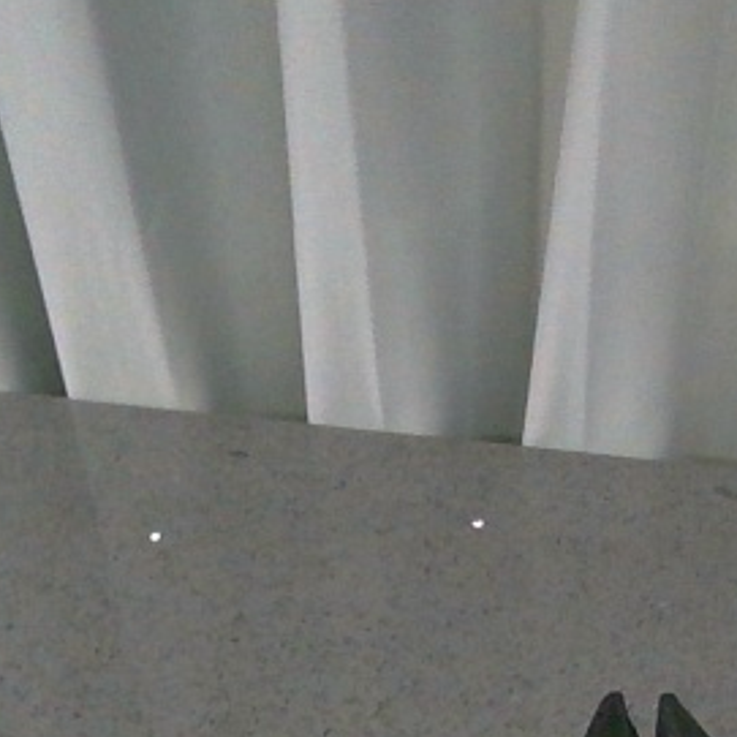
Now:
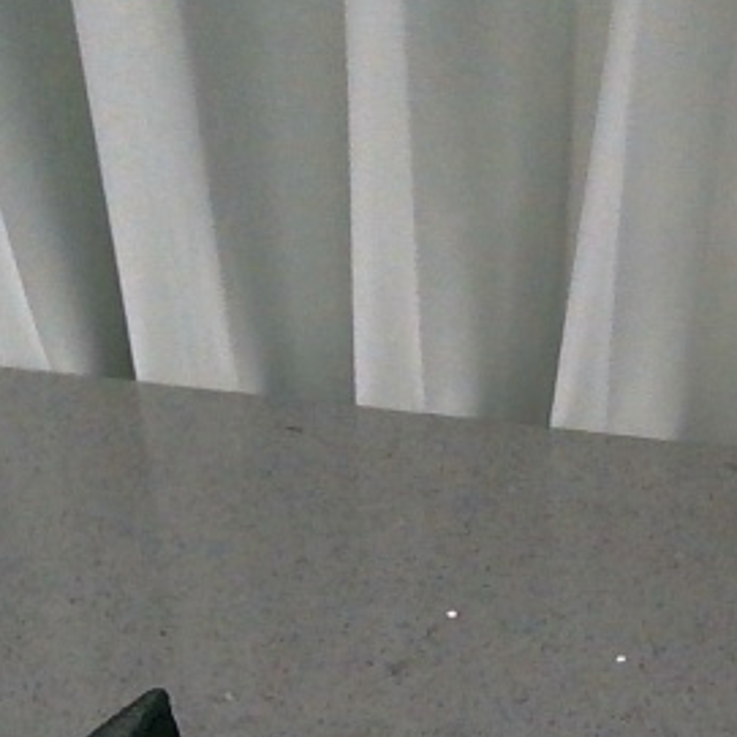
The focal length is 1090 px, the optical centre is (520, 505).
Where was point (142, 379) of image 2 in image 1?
[73, 396]
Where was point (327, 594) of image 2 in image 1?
[266, 661]
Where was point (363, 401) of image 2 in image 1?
[315, 418]
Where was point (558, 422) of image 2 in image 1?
[531, 441]
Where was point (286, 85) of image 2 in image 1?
[215, 72]
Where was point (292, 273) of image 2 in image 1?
[233, 279]
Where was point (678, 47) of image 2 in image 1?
[657, 26]
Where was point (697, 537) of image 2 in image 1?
[684, 579]
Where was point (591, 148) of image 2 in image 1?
[560, 141]
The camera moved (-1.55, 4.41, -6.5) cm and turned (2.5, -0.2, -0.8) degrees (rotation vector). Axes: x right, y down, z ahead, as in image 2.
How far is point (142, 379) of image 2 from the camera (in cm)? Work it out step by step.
Same point in image 1: (73, 396)
Lens distortion: small
Without the rotation = (73, 396) rotated by (-2.5, 0.2, 0.8) degrees = (80, 438)
Shift in x = 80 - 142 = -62 px
Pixels from centre = 80 - 520 = -440 px
Depth = (focal length * move right - pixels from centre * move ahead) / shift = (1090 * (-1.55) - (-440) * (-6.5)) / (-62) = (-1689.5 - 2860) / (-62) = -4549.5 / (-62) = 73.4 cm
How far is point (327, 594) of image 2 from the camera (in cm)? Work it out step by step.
Same point in image 1: (266, 661)
Lens distortion: small
Without the rotation = (266, 661) rotated by (-2.5, 0.2, 0.8) degrees = (266, 706)
Shift in y = 706 - 594 = 112 px
Pixels from centre = 706 - 505 = 201 px
Depth = (focal length * move down - pixels from centre * move ahead) / shift = (1090 * 4.41 - 201 * (-6.5)) / 112 = (4806.9 - (-1306.5)) / 112 = 6113.4 / 112 = 54.6 cm
